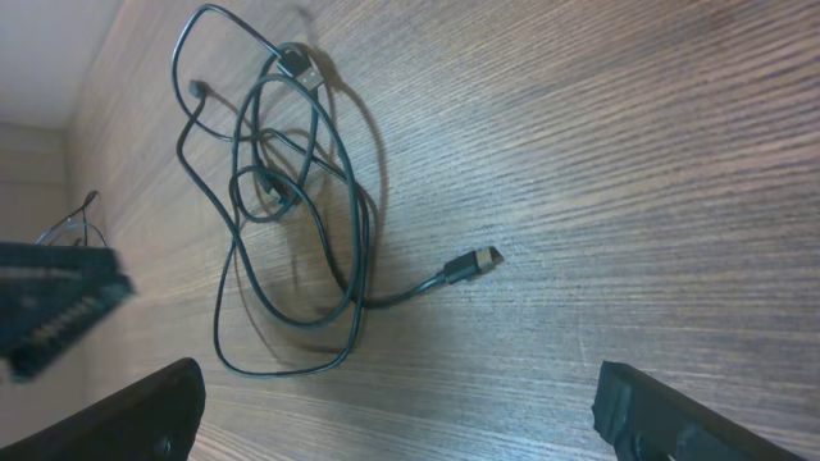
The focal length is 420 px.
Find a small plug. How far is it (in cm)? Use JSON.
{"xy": [479, 261], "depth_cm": 18.1}
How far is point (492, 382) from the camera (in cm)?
17.9
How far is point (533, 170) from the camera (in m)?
0.163
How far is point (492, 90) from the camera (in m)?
0.174
